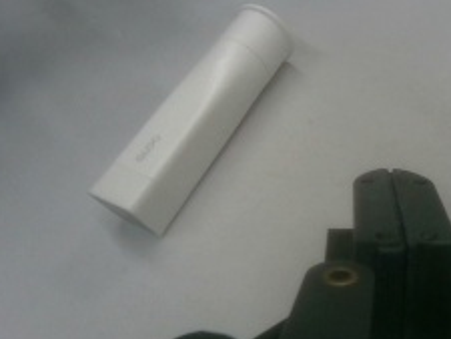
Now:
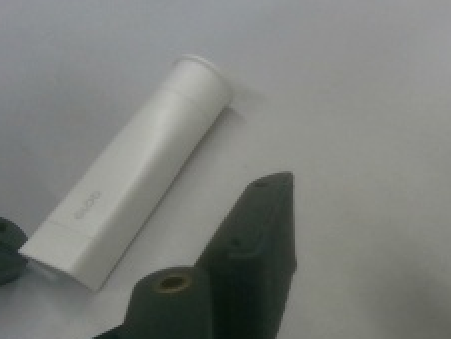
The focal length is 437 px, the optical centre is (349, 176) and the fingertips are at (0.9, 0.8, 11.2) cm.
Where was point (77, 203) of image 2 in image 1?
[139, 147]
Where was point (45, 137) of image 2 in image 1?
[107, 83]
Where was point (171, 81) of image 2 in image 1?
[234, 30]
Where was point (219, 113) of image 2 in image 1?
[278, 66]
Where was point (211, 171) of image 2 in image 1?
[270, 124]
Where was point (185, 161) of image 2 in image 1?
[245, 112]
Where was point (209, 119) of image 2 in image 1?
[269, 71]
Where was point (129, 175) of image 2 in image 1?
[193, 121]
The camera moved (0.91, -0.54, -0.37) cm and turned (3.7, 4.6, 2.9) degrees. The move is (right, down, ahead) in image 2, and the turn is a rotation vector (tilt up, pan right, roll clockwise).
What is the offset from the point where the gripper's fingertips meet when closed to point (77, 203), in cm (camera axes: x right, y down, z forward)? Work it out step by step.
Same point in image 1: (139, 147)
Lens distortion: small, but the shift is too small to rely on once the turn is undone
Estimated depth ≈ 13.8 cm
Right of the camera = (x - centre x) × depth / focal length = (77 - 349) × 13.8 / 437 = -8.6 cm
Down from the camera = (y - centre y) × depth / focal length = (203 - 176) × 13.8 / 437 = 0.9 cm
From the fingertips = (right, down, depth) - fingertips = (-8.6, 0.9, 13.8) - (0.9, 0.8, 11.2) = (-9.5, 0.1, 2.6) cm
If I closed now, would that point be between the fingertips? no
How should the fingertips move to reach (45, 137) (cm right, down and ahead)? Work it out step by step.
Same point in image 1: (107, 83)
Lens distortion: small, but the shift is too small to rely on once the turn is undone
Estimated depth ≈ 18.8 cm
Right of the camera = (x - centre x) × depth / focal length = (45 - 349) × 18.8 / 437 = -13.1 cm
Down from the camera = (y - centre y) × depth / focal length = (137 - 176) × 18.8 / 437 = -1.7 cm
From the fingertips = (right, down, depth) - fingertips = (-13.1, -1.7, 18.8) - (0.9, 0.8, 11.2) = (-14.0, -2.5, 7.6) cm
If I closed now, would that point be between the fingertips? no
